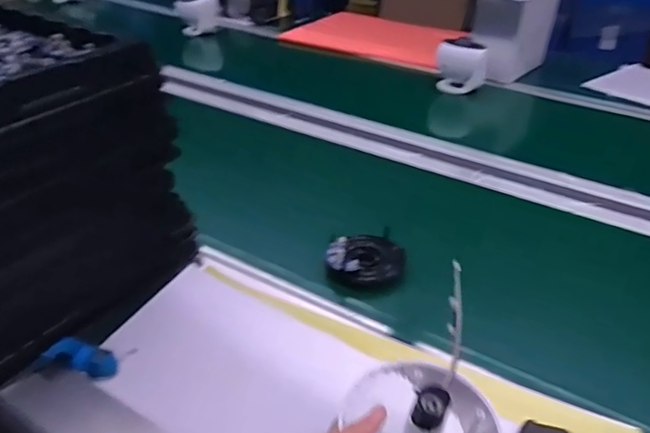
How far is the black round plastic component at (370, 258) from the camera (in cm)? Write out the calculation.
Edge pixels: (324, 261), (406, 261)
Physical span ≈ 10.7 cm
Apparent span = 406 − 324 = 82 px
Focal length ≈ 520 px
Distance from the camera = focal length × physical span ÷ apparent span = 520 × 10.7 ÷ 82 = 67.9 cm
